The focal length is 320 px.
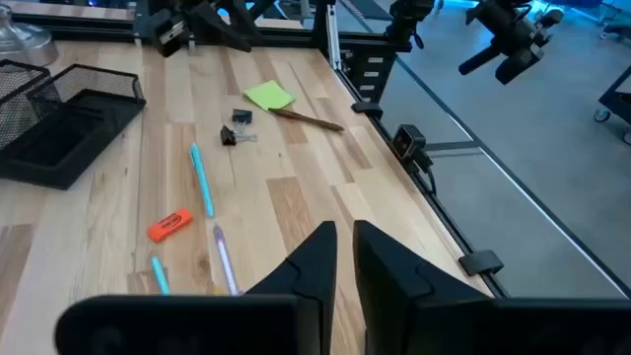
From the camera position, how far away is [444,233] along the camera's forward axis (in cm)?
44.9

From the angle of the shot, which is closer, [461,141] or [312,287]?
[312,287]

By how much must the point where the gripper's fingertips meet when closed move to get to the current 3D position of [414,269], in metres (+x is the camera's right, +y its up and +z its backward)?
(0.011, 0.000, 0.040)

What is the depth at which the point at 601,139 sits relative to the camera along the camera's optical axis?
2634mm

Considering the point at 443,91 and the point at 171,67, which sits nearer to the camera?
the point at 171,67

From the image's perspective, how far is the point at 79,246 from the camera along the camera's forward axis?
34.3 centimetres

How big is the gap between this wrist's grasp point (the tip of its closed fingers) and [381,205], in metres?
0.367

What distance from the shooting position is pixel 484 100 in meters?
2.784

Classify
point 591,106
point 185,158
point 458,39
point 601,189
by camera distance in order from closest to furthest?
point 185,158, point 601,189, point 591,106, point 458,39

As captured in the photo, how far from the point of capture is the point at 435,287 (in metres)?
0.062

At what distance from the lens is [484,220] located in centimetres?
172.5

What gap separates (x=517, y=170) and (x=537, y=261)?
0.750 metres

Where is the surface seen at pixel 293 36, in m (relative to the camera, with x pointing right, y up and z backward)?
(-0.063, 0.369, -0.817)

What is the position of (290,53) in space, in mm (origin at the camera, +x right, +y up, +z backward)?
(-66, 309, -775)

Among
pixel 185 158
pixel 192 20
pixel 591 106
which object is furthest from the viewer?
pixel 591 106

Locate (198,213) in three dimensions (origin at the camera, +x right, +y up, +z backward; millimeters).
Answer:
(-150, -41, -401)

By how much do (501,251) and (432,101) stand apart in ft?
4.931

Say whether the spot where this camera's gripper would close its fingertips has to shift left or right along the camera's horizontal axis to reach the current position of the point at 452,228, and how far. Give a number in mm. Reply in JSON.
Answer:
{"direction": "right", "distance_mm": 184}

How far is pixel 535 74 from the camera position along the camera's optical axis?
3.431 m

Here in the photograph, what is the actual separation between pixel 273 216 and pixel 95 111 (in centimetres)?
31.9

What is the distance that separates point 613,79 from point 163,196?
5056mm

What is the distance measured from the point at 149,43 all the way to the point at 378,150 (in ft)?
1.775

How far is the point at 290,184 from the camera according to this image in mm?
464

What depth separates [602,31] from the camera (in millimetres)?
4608

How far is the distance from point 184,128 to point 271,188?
185 millimetres

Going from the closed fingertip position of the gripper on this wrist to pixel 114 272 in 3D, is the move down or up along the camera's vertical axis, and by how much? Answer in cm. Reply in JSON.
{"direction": "down", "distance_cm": 7.7}

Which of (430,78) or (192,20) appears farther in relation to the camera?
(430,78)
